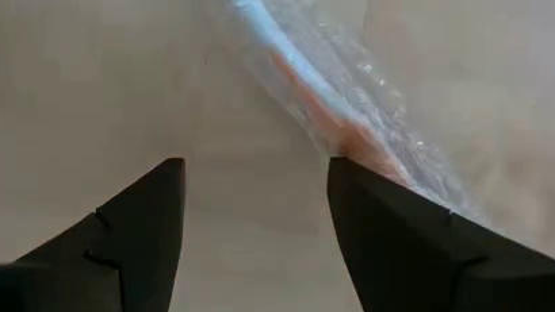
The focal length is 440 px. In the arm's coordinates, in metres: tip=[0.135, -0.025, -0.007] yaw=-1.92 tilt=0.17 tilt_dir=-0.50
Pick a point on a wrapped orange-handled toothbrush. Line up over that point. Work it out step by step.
Wrapped orange-handled toothbrush: at (320, 99)
Spot straight below the gripper: (249, 154)
Gap right in the picture ≈ 0.019 m
Gap up in the picture ≈ 0.016 m
Picture right, in the arm's axes = (cos(yaw), sin(yaw)) = (cos(-1.92), sin(-1.92)) = (-0.342, -0.940)
Picture up, in the arm's axes = (-sin(yaw), cos(yaw)) = (0.940, -0.342)
Move = gap right · picture right + gap up · picture up = 0.019 · (-0.342, -0.940) + 0.016 · (0.940, -0.342) = (0.009, -0.023) m
New position = tip + move = (0.135, -0.025) + (0.009, -0.023) = (0.144, -0.048) m
Length of the move = √(0.009² + (-0.023)²) = 0.025 m
Lined up before moving (within 0.02 m)? 0.025 ≥ 0.02, so no
